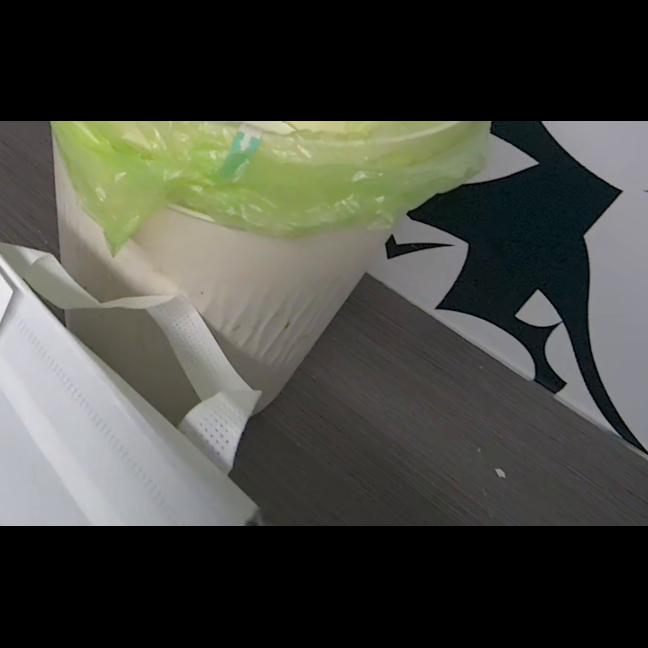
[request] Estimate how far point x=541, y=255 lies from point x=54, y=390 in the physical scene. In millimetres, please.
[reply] 496
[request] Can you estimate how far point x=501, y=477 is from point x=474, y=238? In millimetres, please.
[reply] 197
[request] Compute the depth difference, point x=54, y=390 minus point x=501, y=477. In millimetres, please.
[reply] -363
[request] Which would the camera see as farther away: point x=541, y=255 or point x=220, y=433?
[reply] point x=541, y=255
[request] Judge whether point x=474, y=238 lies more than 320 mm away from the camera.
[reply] yes
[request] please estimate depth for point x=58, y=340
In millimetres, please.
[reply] 196
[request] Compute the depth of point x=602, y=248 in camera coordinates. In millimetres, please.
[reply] 575
